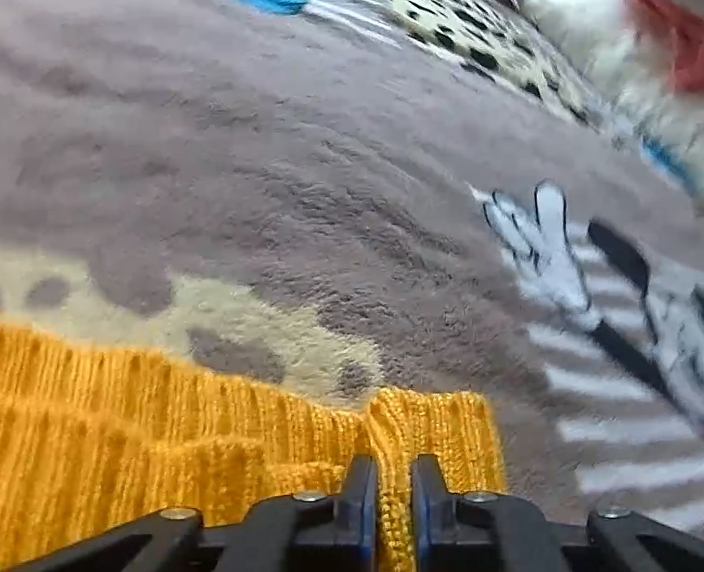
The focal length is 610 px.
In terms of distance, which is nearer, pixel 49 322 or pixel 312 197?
pixel 49 322

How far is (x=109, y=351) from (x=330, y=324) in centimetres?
7.4

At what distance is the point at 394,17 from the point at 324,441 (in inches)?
15.45

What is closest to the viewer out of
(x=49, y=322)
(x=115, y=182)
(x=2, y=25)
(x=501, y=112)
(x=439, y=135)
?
(x=49, y=322)

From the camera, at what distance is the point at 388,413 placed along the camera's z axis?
17.1cm

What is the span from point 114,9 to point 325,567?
10.81 inches

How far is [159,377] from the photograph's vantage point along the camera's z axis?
14.7cm

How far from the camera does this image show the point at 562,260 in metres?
0.313

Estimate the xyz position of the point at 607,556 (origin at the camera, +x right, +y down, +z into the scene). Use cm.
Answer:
(4.0, 4.2, 8.2)

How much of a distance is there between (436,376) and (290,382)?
0.184ft

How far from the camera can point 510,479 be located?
0.189 metres

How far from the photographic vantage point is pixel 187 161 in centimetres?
21.3

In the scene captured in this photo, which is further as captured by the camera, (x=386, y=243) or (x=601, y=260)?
(x=601, y=260)

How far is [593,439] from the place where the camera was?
0.742ft

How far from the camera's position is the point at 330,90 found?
30.8cm

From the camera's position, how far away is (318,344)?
0.188 metres

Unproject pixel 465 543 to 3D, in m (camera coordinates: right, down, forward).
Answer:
(0.019, 0.044, 0.096)

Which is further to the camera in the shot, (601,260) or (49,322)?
(601,260)

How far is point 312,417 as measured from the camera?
6.43 inches

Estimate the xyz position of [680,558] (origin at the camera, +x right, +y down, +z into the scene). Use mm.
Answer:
(49, 40, 75)

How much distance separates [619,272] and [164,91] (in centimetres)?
27.4

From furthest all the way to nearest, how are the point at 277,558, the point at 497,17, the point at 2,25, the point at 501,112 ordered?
1. the point at 497,17
2. the point at 501,112
3. the point at 2,25
4. the point at 277,558
